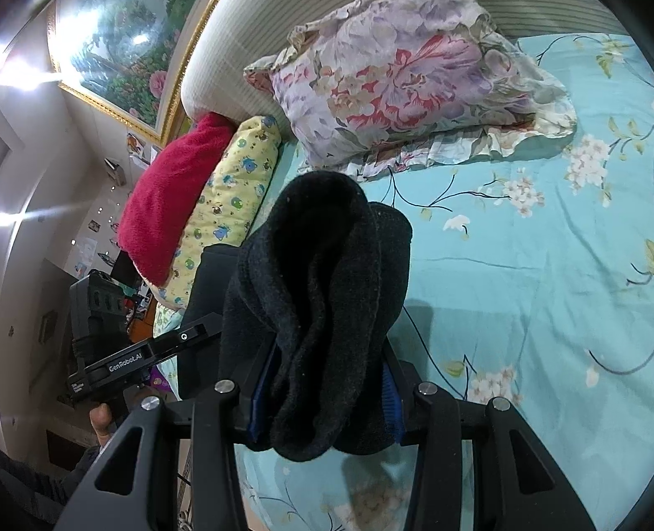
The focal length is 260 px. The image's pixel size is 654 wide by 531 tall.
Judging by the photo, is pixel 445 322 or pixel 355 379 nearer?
pixel 355 379

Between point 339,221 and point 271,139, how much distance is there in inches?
21.44

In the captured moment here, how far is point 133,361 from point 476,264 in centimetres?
29.2

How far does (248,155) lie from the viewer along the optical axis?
52.4cm

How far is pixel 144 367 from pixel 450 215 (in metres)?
0.307

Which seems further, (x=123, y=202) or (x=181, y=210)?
(x=123, y=202)

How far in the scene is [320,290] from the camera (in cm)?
8.7

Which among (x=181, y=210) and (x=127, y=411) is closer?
(x=127, y=411)

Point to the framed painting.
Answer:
[131,55]

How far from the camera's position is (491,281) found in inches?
7.31

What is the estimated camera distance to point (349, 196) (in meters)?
0.087

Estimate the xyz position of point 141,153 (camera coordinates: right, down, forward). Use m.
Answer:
(-1.327, -0.813, 1.361)

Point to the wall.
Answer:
[19,214]

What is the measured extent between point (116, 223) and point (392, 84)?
10.435ft

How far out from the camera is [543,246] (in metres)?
0.159

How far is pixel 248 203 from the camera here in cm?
55.7

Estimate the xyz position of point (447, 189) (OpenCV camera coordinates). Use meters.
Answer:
(0.132, -0.083, 0.251)

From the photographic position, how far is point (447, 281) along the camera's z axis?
21.6cm

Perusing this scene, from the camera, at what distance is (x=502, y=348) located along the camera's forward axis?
15.6cm
